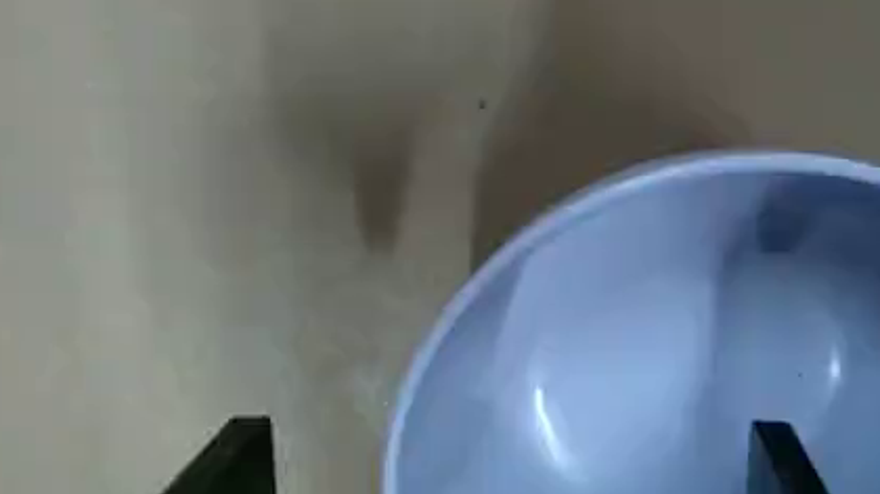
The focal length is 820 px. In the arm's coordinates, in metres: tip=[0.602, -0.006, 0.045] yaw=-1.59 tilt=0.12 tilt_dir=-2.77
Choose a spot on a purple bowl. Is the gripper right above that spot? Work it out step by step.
Purple bowl: pixel (600, 325)
Where the gripper would land: (518, 364)
Error right in the image ≈ 0.019 m
Error up in the image ≈ 0.006 m
Image right, in the arm's axes = (cos(yaw), sin(yaw)) = (cos(-1.59), sin(-1.59)) = (-0.019, -1.000)
Image up, in the arm's axes = (-sin(yaw), cos(yaw)) = (1.000, -0.019)
Move = error right * image right + error up * image up = 0.019 * (-0.019, -1.000) + 0.006 * (1.000, -0.019) = (0.006, -0.019) m
Goal = tip + move = (0.602, -0.006) + (0.006, -0.019) = (0.608, -0.025) m
Distance to move = sqrt(0.006^2 + (-0.019)^2) = 0.01992 m
Lined up (within 0.02 m)? 0.01992 < 0.02, so yes
